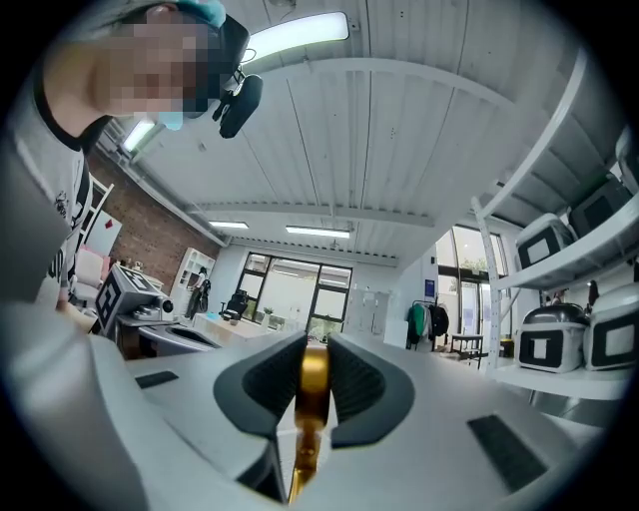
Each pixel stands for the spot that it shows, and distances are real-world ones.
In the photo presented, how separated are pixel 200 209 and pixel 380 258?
4424 millimetres

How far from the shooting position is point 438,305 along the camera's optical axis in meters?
2.57

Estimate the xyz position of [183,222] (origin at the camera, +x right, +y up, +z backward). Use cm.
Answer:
(-354.9, 88.6, -309.2)

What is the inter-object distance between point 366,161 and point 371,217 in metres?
0.85

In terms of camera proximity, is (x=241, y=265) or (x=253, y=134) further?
(x=241, y=265)

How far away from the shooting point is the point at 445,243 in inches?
136.07

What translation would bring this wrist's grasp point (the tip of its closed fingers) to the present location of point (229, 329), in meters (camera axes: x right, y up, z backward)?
(-0.871, -0.669, -1.149)

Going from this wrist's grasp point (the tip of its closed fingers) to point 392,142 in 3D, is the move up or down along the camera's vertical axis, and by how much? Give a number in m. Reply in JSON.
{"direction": "up", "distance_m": 1.200}

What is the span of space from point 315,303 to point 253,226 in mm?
2459

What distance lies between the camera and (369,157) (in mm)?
1445

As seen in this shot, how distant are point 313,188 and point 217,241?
3.52m

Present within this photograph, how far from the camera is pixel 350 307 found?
3043 millimetres

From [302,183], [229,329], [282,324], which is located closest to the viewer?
[229,329]

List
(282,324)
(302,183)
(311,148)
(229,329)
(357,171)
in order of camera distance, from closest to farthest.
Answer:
(229,329), (311,148), (357,171), (302,183), (282,324)

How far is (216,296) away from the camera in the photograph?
12.573ft

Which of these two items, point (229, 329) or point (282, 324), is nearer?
point (229, 329)

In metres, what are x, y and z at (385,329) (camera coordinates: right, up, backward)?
(1.272, -1.414, -2.574)

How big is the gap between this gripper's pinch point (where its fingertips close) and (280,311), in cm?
396.4

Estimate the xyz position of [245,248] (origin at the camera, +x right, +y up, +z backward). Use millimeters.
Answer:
(-2297, 246, -4386)

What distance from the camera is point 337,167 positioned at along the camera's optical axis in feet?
5.44

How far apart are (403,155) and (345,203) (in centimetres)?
106.0

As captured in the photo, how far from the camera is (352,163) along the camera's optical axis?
1.57 meters

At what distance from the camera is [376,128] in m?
1.13

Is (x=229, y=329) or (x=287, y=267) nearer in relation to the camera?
(x=229, y=329)

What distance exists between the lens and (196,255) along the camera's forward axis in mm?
3506

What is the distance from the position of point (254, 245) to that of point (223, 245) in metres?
1.03

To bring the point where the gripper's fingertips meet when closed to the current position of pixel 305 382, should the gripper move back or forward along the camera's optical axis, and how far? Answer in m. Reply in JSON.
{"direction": "back", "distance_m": 0.027}
